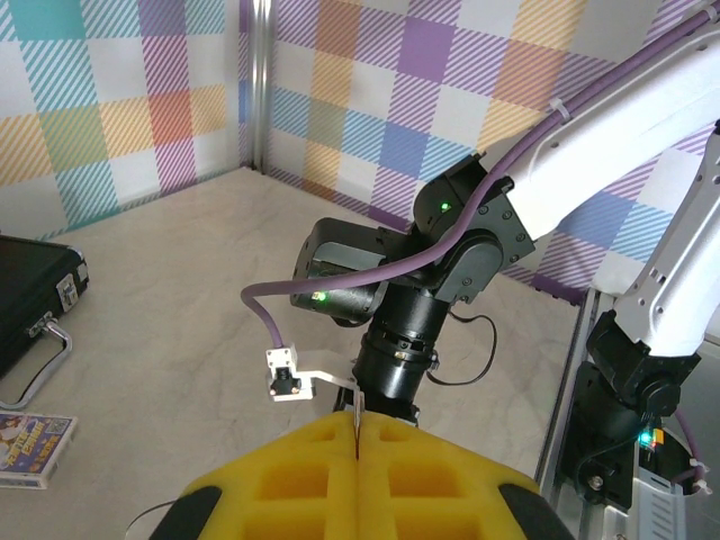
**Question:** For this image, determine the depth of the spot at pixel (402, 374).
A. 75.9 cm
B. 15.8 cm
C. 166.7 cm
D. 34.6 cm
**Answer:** D

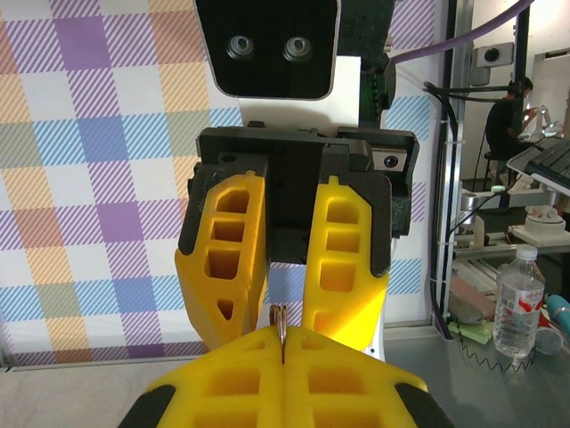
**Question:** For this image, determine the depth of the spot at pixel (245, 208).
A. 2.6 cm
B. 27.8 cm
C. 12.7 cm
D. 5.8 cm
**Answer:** C

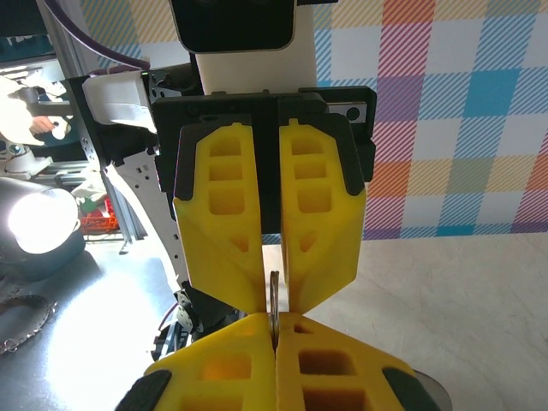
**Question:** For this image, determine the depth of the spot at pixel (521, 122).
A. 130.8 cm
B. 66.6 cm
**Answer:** B

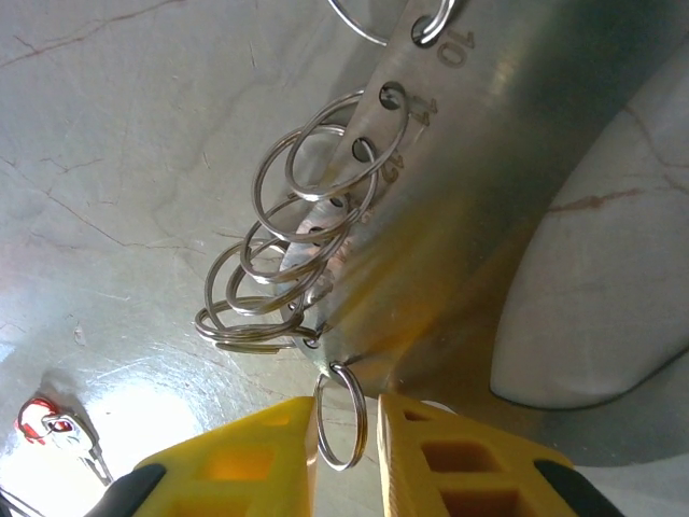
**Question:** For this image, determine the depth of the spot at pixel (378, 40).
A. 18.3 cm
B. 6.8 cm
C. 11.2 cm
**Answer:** B

